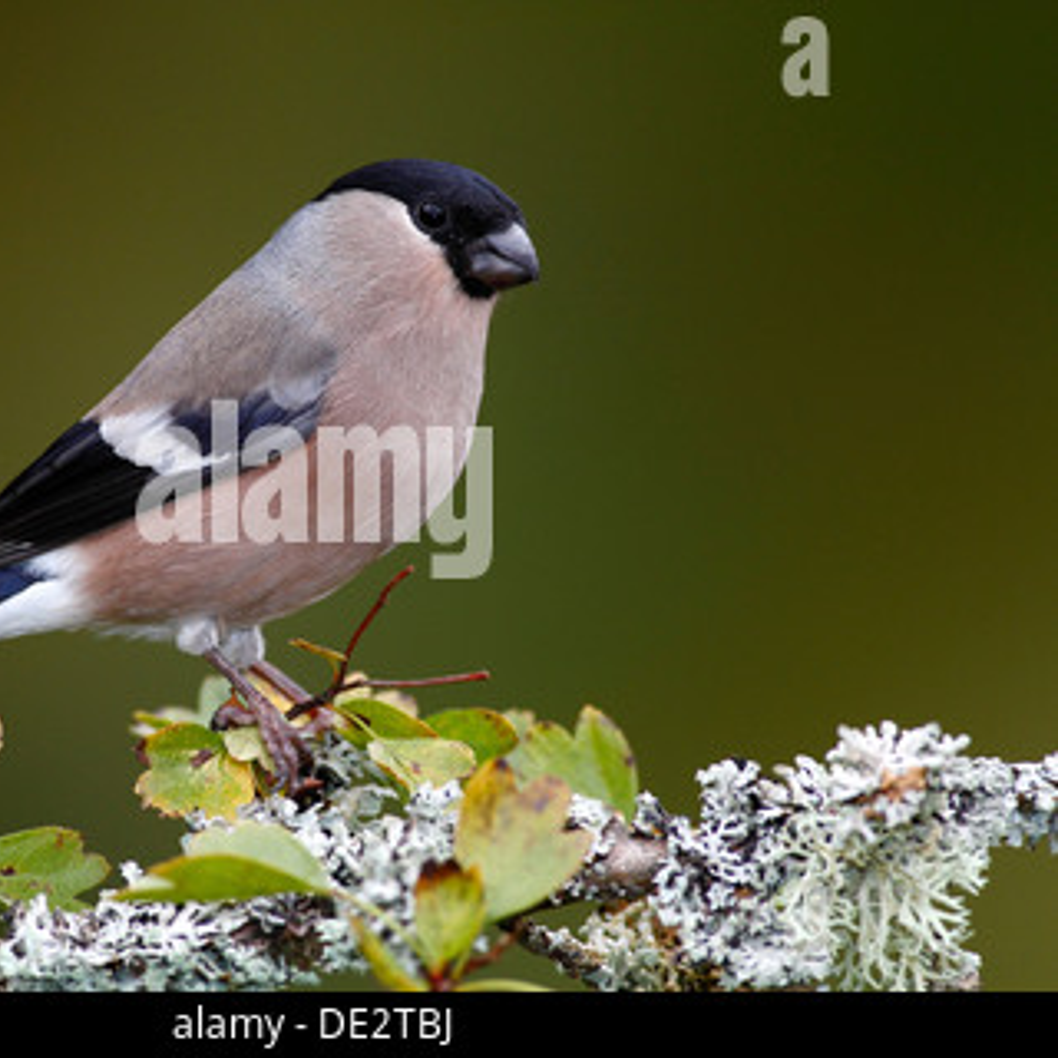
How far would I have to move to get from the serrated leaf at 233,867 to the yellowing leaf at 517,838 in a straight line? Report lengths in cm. Approx. 4.2 centimetres
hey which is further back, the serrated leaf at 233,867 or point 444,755 Point 444,755
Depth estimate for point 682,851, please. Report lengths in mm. Approx. 422 millimetres
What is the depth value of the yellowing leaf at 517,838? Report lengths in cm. Approx. 36.8 centimetres
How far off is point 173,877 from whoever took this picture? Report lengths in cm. Approx. 36.2 centimetres
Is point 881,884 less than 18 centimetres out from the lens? No
